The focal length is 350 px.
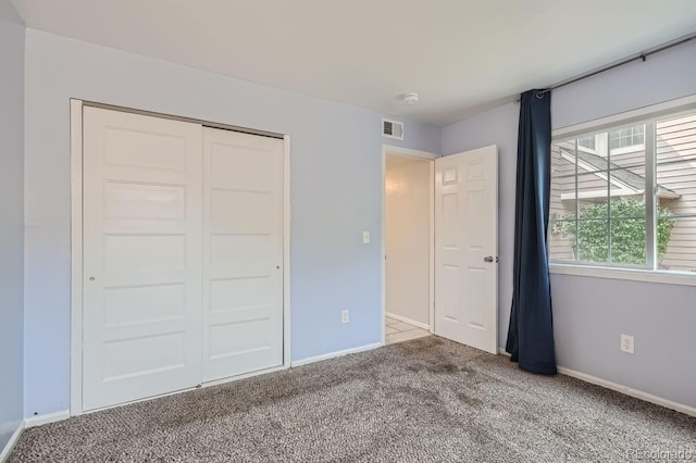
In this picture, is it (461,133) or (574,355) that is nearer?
(574,355)

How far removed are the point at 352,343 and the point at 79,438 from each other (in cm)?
210

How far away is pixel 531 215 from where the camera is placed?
9.81ft

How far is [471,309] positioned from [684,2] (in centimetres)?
267

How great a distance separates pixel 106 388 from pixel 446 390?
233 centimetres

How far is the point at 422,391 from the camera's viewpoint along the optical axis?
252 cm

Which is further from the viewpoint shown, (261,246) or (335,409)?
(261,246)

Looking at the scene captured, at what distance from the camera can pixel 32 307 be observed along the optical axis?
208 centimetres

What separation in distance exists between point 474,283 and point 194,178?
274 centimetres

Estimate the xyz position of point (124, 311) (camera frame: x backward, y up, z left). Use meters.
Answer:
(-2.36, -0.54, 1.51)

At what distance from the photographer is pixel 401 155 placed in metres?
3.75

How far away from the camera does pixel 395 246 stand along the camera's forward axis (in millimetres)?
4660

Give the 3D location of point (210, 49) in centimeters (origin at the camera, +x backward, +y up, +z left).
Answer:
(-232, 121, 92)

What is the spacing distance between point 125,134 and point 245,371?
1973 millimetres

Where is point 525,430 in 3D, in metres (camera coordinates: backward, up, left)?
(-2.02, -1.16, -1.03)

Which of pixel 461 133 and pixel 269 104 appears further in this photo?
pixel 461 133

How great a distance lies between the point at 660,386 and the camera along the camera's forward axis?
7.60 feet

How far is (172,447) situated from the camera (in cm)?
188

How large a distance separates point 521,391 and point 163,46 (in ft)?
11.2

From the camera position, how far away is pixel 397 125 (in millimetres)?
3635

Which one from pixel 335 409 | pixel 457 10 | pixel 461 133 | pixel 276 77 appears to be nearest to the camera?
pixel 457 10

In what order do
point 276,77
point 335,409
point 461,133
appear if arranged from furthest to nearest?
point 461,133 > point 276,77 > point 335,409

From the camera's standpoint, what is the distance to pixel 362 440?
193 centimetres
